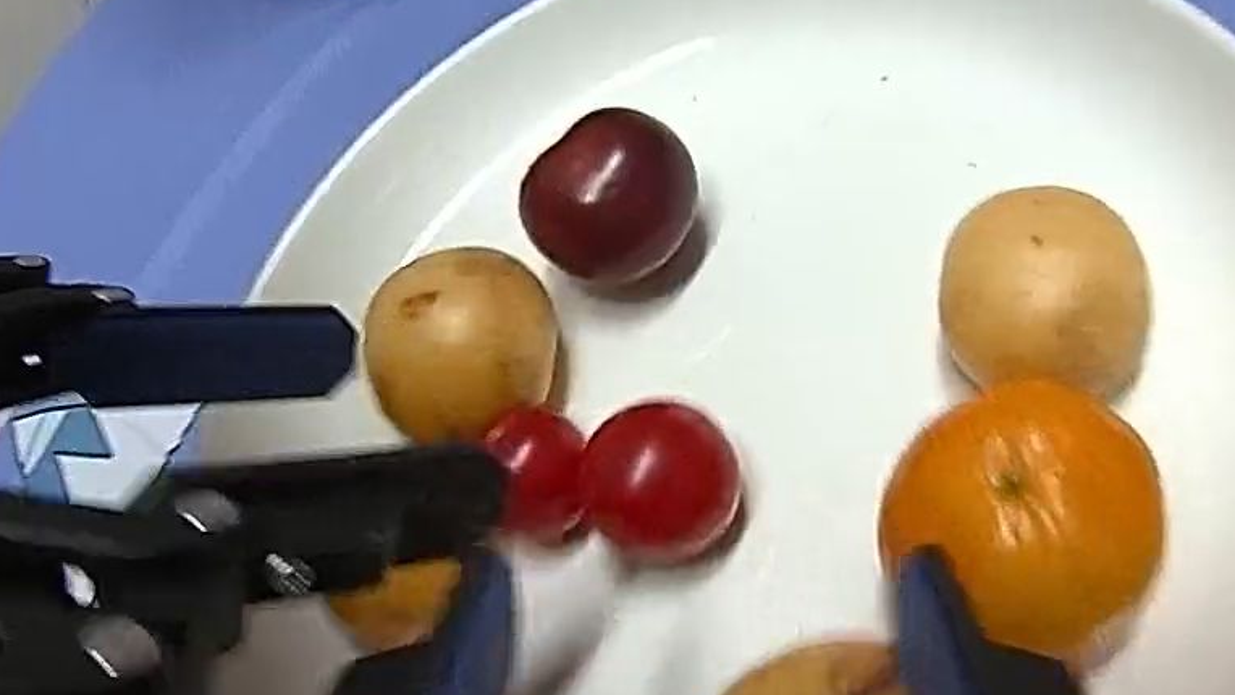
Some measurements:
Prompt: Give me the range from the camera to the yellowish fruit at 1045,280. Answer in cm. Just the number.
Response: 16.9

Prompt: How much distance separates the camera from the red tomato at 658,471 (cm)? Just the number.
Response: 17.6

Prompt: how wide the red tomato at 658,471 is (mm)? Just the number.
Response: 30

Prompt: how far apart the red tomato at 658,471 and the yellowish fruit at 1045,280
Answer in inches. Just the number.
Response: 3.0

